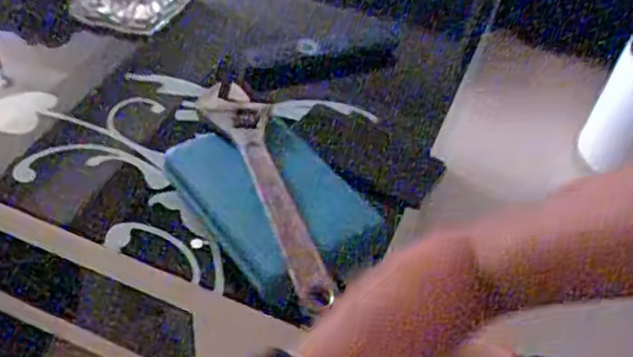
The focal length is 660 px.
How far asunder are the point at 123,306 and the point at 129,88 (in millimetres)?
242

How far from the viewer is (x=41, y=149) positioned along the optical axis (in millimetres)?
665

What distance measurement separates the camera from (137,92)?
2.410ft

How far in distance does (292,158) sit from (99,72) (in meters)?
0.408

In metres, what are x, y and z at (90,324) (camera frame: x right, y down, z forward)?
(-0.254, 0.164, 0.735)

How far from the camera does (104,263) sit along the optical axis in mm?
600

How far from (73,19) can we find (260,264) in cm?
44.9

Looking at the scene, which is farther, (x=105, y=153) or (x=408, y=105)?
(x=408, y=105)

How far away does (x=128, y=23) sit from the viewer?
793 mm

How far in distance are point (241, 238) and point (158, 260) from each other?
0.282 feet

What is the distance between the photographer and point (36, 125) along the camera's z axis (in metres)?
0.679

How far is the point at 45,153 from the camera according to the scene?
0.660m

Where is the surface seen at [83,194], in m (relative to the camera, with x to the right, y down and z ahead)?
(-0.224, 0.015, 0.629)

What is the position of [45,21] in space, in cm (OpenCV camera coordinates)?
(-35.4, -20.4, 85.6)

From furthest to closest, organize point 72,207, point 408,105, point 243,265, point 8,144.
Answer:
1. point 408,105
2. point 8,144
3. point 72,207
4. point 243,265

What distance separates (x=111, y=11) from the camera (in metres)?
0.791

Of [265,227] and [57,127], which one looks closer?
[265,227]

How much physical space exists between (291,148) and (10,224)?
0.280 metres

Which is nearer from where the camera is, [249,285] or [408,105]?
[249,285]

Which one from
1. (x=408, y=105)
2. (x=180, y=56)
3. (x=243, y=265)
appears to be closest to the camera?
(x=243, y=265)

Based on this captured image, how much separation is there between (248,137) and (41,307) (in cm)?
34.0

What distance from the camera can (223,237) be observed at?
567 mm

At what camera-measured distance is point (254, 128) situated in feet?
2.087
